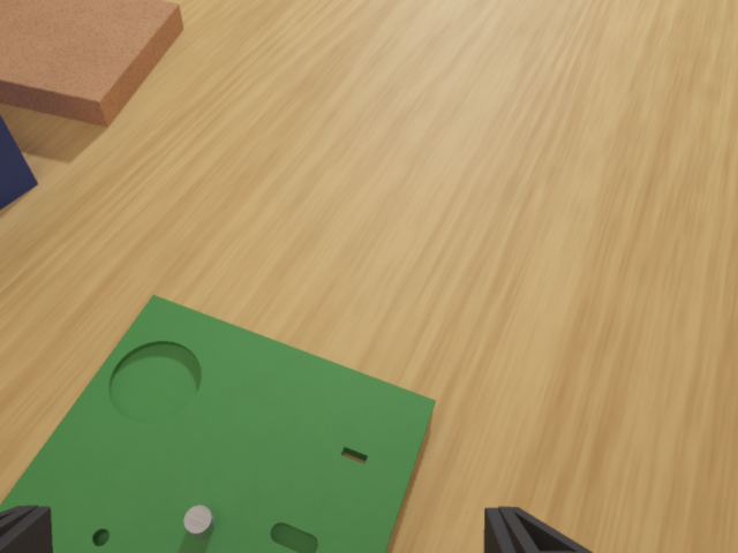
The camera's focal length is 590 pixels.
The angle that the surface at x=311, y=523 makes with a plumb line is 90°.
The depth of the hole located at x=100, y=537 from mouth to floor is 0.8cm.
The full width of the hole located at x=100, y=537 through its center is 0.8cm.
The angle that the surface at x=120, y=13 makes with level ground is 0°.
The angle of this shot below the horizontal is 54°.
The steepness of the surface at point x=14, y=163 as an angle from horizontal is 90°.
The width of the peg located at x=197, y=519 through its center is 1.3cm.
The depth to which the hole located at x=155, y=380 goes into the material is 0.5cm.
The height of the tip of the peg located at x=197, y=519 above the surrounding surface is 1.4cm.
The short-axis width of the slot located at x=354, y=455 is 0.5cm.
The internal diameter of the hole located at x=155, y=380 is 5.3cm.
